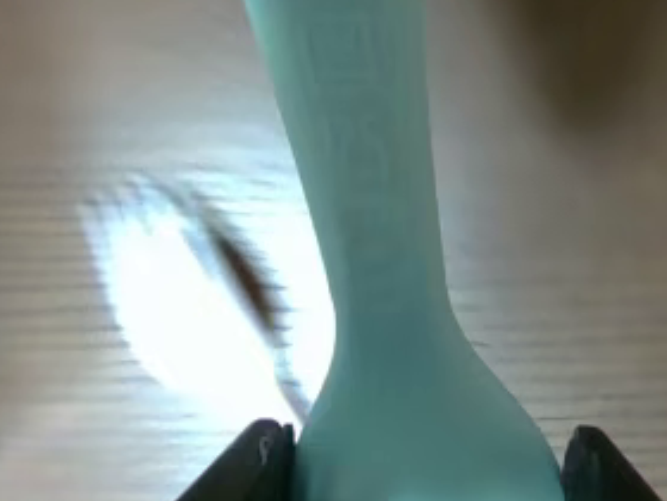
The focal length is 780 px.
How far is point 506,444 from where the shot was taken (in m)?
0.088

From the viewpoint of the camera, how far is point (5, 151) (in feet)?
0.609

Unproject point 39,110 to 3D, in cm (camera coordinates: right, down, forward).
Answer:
(-6.5, -3.2, 18.0)

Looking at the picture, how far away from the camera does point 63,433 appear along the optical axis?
22.0 centimetres

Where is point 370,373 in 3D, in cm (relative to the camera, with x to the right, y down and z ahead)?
(0.4, 1.3, 8.4)

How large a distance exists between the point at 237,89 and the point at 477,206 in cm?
5.9

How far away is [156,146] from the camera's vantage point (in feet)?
0.586

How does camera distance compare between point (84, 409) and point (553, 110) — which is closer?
point (553, 110)

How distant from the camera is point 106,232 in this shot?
0.190m

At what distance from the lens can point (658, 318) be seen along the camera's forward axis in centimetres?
17.5

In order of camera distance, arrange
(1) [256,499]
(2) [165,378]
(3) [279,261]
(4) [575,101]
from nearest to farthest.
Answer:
(1) [256,499] < (4) [575,101] < (3) [279,261] < (2) [165,378]

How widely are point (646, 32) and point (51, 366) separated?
166mm

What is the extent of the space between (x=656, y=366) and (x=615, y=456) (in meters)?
0.110

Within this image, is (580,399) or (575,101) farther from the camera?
(580,399)

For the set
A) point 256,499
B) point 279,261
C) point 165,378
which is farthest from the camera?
point 165,378

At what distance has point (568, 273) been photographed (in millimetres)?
174

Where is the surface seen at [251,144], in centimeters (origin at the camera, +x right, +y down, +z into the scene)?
(-1.8, -2.4, 17.4)

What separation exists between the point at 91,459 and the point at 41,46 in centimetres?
11.3

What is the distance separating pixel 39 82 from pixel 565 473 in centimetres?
14.2

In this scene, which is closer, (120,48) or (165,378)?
(120,48)

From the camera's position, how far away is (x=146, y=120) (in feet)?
0.578

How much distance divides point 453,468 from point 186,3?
4.59 inches

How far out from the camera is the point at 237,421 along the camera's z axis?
8.21 inches
